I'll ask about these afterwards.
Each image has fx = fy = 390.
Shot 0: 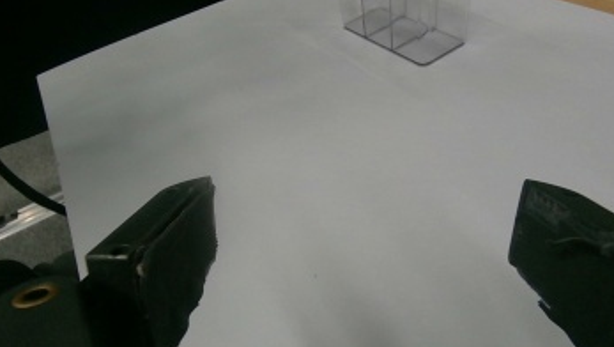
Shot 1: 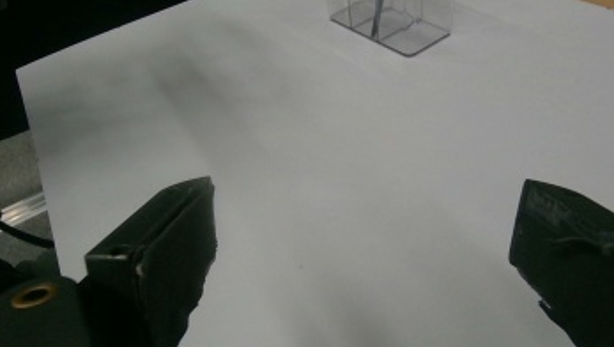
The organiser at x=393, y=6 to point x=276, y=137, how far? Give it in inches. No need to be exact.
6 inches
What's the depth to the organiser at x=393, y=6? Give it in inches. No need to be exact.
13 inches
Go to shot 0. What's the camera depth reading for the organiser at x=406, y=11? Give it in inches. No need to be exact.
13 inches
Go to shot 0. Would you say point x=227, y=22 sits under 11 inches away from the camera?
No
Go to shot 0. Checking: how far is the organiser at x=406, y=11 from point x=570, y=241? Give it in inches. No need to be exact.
12 inches
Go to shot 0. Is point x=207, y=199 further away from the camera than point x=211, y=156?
No
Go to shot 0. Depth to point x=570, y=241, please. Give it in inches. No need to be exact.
3 inches
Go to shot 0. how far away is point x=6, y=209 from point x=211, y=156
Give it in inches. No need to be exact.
54 inches
